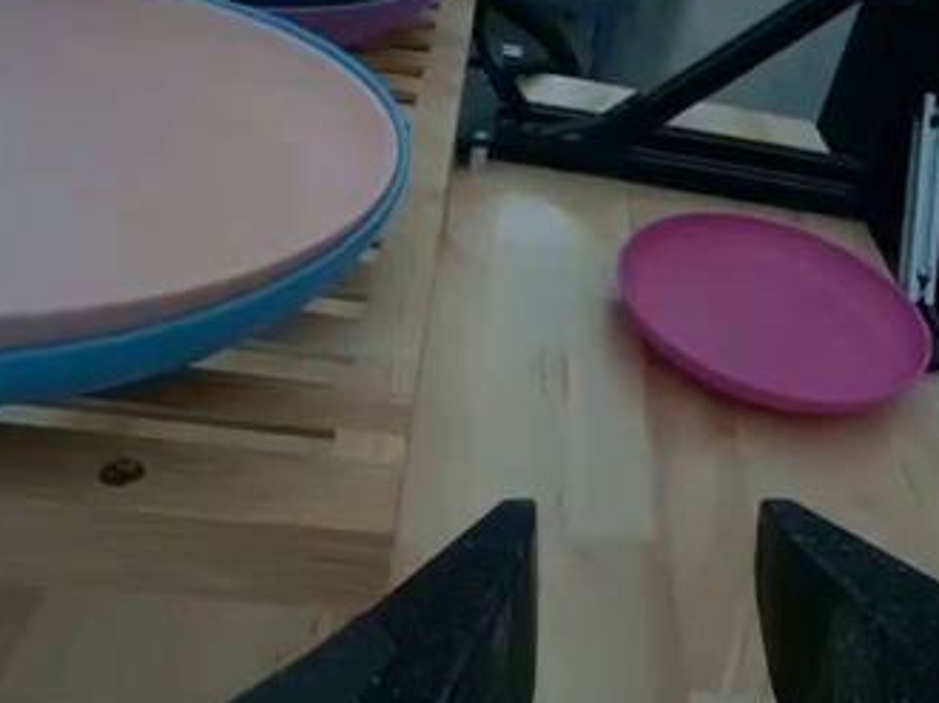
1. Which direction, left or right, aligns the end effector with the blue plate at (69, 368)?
left
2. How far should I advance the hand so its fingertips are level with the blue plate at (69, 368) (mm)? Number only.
51
